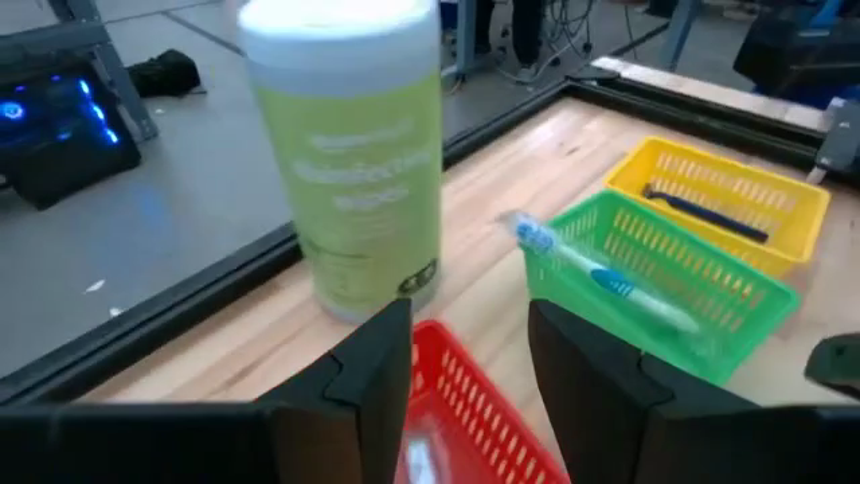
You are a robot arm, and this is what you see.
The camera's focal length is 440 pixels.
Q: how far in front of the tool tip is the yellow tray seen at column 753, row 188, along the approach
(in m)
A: 0.294 m
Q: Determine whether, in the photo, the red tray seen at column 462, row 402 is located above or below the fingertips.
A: below
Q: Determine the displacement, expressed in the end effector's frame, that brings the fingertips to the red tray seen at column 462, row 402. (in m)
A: right: 0.007 m / down: 0.123 m / forward: 0.118 m
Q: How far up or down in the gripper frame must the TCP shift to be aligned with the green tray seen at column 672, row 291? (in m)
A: down: 0.096 m
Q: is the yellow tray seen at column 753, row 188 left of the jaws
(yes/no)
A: no
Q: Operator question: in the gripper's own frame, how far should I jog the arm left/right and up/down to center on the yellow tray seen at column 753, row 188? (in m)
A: right: 0.282 m / down: 0.030 m
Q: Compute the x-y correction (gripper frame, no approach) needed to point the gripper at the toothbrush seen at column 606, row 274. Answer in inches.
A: right: 4.5 in / down: 2.8 in
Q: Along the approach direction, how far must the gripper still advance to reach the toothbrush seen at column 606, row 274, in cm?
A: 19.1 cm
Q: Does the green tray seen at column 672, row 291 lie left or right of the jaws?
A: right
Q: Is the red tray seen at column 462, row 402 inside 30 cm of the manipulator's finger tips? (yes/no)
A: yes
